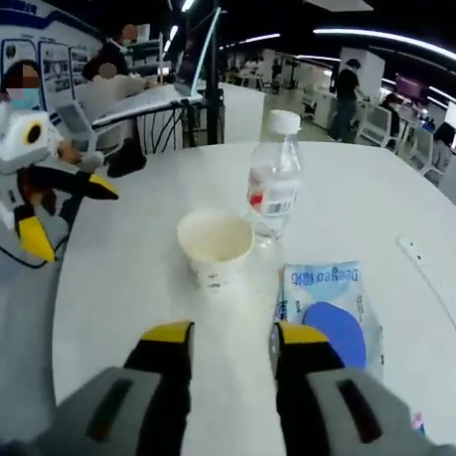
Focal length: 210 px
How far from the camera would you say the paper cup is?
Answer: About 22.3 cm.
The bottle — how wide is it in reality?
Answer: About 5.5 cm.
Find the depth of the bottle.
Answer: About 20.1 cm.
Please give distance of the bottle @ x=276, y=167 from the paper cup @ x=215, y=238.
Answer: About 9.9 cm.
